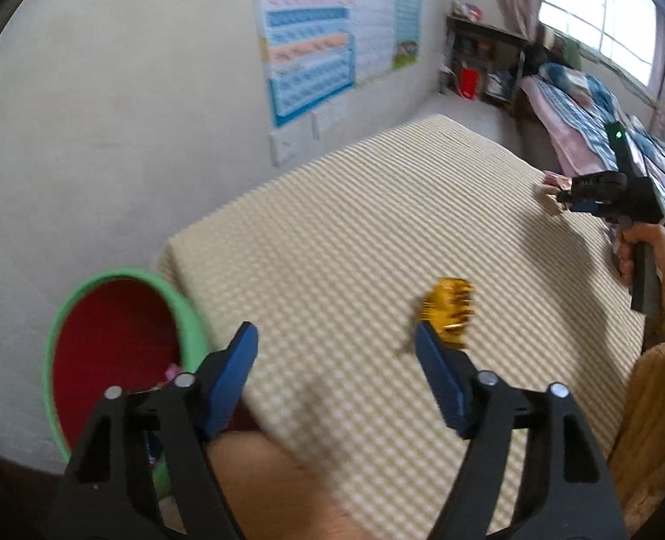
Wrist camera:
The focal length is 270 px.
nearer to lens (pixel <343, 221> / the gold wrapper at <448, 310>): the gold wrapper at <448, 310>
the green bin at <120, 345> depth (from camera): 276 mm
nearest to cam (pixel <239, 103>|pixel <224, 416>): pixel <224, 416>
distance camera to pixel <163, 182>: 378 mm
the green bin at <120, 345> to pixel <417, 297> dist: 379 mm
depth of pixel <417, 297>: 236 mm
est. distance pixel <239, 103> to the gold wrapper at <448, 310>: 512 mm
